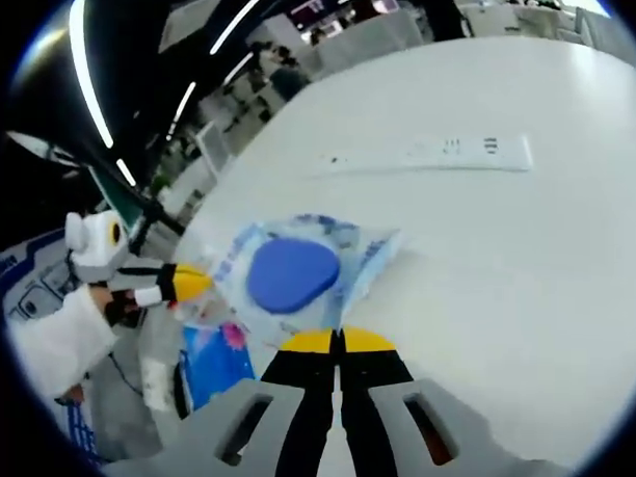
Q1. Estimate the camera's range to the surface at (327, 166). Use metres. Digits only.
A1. 0.286

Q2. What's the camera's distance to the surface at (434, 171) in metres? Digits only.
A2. 0.176

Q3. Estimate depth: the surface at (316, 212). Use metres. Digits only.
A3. 0.245

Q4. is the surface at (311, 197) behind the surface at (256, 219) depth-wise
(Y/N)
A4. N

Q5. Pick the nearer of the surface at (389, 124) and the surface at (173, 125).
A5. surface at (389, 124)

